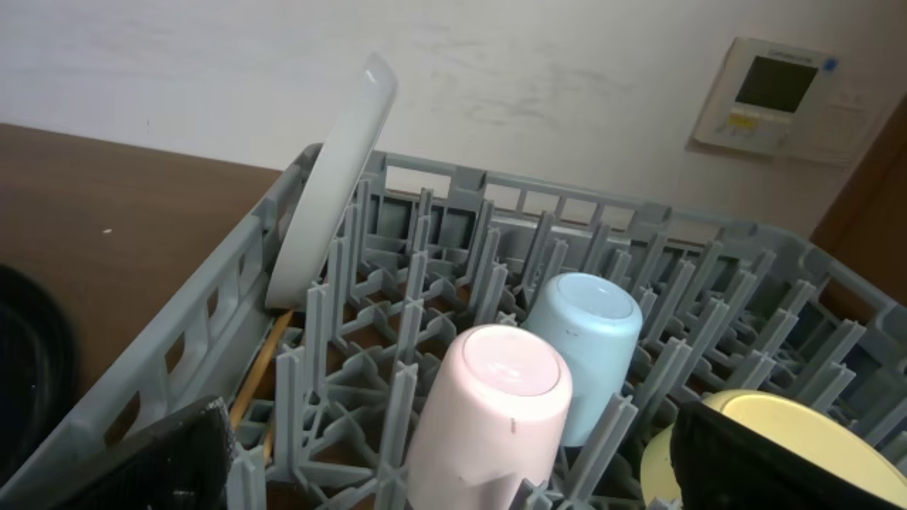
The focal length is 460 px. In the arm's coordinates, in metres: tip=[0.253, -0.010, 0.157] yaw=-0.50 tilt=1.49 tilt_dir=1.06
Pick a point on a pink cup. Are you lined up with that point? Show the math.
Pink cup: pixel (488, 411)
Going straight down, the gripper lands: below the image
Gap right in the image: about 0.027 m
Gap up in the image: about 0.064 m
Image right, in the arm's axes = (cos(yaw), sin(yaw)) = (cos(-0.50), sin(-0.50)) = (0.878, -0.479)
Image up, in the arm's axes = (-sin(yaw), cos(yaw)) = (0.479, 0.878)
Move = gap right * image right + gap up * image up = 0.027 * (0.878, -0.479) + 0.064 * (0.479, 0.878) = (0.054, 0.043) m
New position = tip + move = (0.253, -0.010) + (0.054, 0.043) = (0.307, 0.033) m
Distance to move = sqrt(0.054^2 + 0.043^2) = 0.069 m
Lined up (within 0.02 m)? 0.069 >= 0.02, so no
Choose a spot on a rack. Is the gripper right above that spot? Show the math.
Rack: pixel (184, 353)
Going straight down, the gripper lands: below the image
Gap right in the image: about -0.114 m
Gap up in the image: about 0.102 m
Image right, in the arm's axes = (cos(yaw), sin(yaw)) = (cos(-0.50), sin(-0.50)) = (0.878, -0.479)
Image up, in the arm's axes = (-sin(yaw), cos(yaw)) = (0.479, 0.878)
Move = gap right * image right + gap up * image up = -0.114 * (0.878, -0.479) + 0.102 * (0.479, 0.878) = (-0.051, 0.144) m
New position = tip + move = (0.253, -0.010) + (-0.051, 0.144) = (0.202, 0.134) m
Distance to move = sqrt((-0.051)^2 + 0.144^2) = 0.153 m
Lined up (within 0.02 m)? 0.153 >= 0.02, so no
